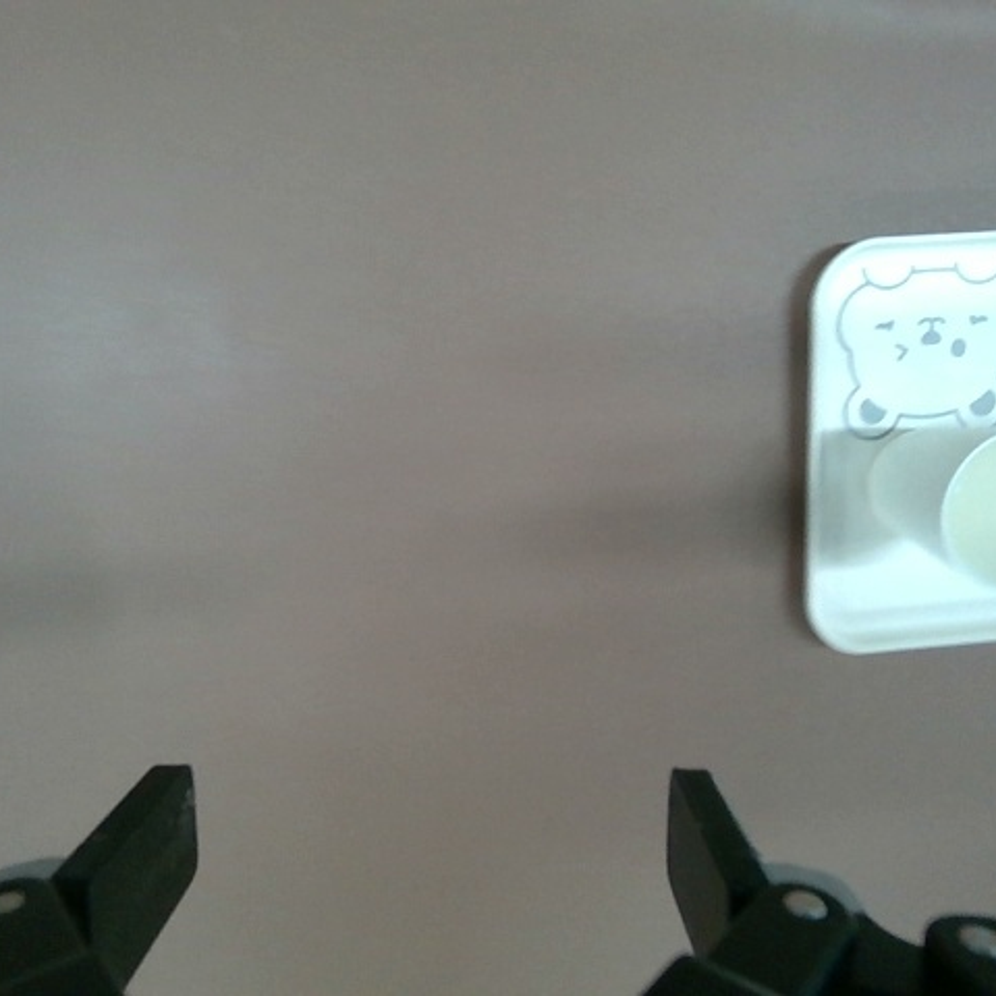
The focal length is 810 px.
Query: What forward distance along the tool axis separates the fingertips from the tray at column 849, row 602?
Result: 27.9 cm in the pointing direction.
Query: left or right to line up w/ the tray at column 849, row 602?
Result: Easy: right.
